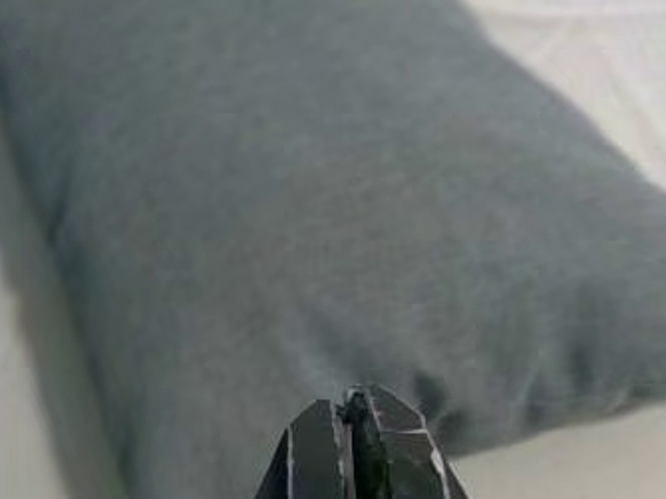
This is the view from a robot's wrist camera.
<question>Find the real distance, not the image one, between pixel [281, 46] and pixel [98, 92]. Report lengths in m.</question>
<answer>0.082</answer>
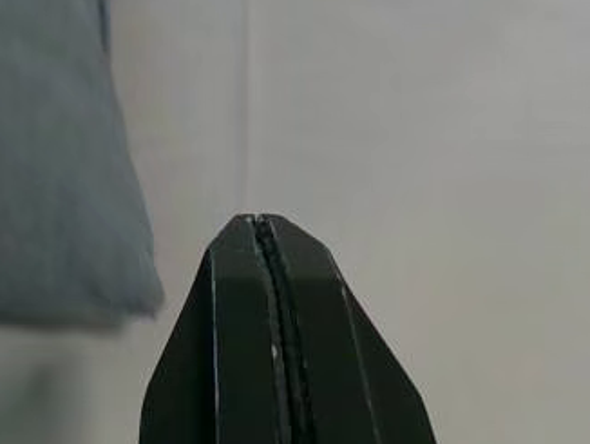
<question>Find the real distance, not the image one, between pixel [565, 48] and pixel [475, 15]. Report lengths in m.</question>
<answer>0.046</answer>
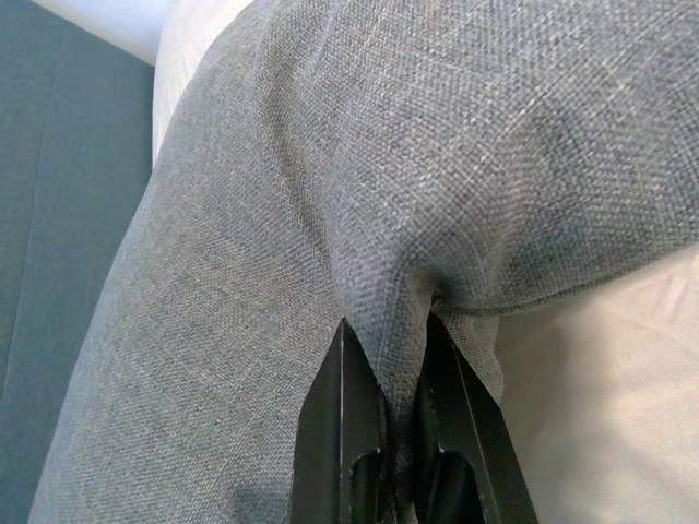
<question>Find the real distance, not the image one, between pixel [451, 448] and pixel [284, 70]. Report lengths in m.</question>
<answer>0.102</answer>
